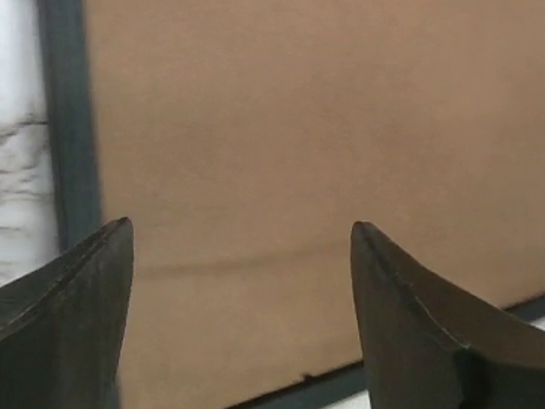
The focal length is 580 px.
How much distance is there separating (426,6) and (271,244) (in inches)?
5.82

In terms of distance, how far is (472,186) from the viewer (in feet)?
1.095

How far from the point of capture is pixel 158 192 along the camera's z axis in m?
0.236

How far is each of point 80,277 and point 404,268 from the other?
5.9 centimetres

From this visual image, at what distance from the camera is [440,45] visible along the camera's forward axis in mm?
305

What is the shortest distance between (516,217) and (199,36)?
0.755 feet

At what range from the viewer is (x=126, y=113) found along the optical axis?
0.224 meters

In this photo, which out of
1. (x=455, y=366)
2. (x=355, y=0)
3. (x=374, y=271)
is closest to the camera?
(x=455, y=366)

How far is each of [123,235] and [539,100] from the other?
301 millimetres

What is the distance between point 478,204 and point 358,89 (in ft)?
0.364

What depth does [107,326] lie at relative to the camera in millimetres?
126

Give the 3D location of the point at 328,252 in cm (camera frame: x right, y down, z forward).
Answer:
(2.7, 2.3, 28.7)

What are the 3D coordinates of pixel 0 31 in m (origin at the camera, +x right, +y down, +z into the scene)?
(-0.099, -0.063, 0.206)

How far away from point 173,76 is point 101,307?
133 millimetres

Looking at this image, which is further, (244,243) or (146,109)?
(244,243)

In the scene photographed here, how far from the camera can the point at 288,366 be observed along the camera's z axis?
0.285 metres

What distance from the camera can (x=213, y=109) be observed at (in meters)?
0.243

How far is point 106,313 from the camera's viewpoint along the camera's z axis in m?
0.124

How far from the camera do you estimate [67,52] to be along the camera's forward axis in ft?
0.679

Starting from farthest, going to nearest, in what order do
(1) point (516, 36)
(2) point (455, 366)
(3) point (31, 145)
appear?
1. (1) point (516, 36)
2. (3) point (31, 145)
3. (2) point (455, 366)

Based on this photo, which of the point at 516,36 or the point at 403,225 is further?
the point at 516,36

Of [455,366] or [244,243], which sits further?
[244,243]

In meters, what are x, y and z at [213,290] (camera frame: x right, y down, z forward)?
(-0.026, 0.037, 0.257)
